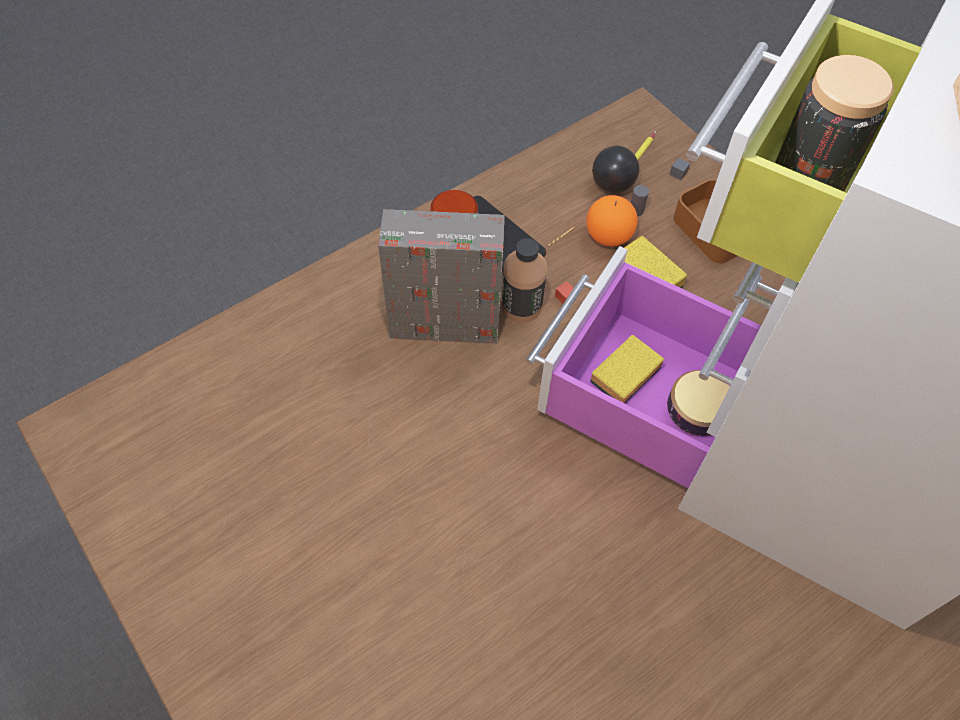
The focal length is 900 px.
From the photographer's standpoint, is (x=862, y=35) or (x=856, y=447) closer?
(x=862, y=35)

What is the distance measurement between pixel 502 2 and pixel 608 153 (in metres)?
1.92

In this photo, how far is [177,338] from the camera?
4.173 ft

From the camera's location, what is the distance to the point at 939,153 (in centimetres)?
65.1

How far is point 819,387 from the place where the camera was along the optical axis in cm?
82.2

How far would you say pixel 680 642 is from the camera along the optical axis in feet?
3.49

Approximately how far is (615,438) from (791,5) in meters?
2.50

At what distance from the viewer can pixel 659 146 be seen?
58.28 inches

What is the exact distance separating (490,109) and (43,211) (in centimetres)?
133.9

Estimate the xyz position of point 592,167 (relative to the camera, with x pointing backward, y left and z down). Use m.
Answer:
(-1.406, -0.175, -0.300)

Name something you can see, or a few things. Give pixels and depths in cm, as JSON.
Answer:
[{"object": "ball", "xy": [615, 169], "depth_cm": 136.7}, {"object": "box", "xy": [442, 274], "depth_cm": 114.2}]

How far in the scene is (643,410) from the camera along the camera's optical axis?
1.20 m

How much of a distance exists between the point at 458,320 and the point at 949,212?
705 millimetres

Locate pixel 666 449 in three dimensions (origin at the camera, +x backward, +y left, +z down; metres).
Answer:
(-1.105, -0.228, 0.110)

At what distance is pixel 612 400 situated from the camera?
109.4 cm

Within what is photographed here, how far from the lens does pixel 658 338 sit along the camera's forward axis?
1.26 m

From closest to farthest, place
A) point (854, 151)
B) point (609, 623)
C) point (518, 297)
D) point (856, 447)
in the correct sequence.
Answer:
point (854, 151) → point (856, 447) → point (609, 623) → point (518, 297)

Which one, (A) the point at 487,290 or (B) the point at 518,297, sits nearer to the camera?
(A) the point at 487,290
